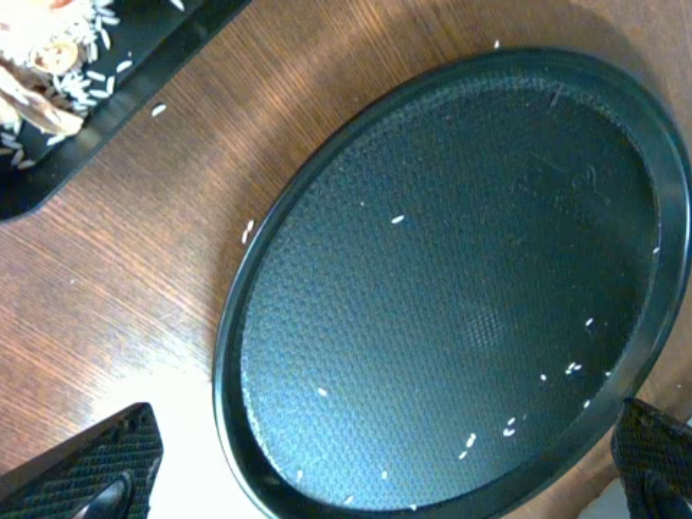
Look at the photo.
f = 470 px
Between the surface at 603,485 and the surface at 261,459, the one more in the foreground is the surface at 261,459.
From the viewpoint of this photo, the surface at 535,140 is 0.270 m away.
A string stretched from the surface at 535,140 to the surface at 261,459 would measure 0.251 m.
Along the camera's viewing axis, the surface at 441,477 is 0.359 m out.
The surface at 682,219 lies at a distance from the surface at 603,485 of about 0.310 m.
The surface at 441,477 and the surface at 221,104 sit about 0.309 m from each other.
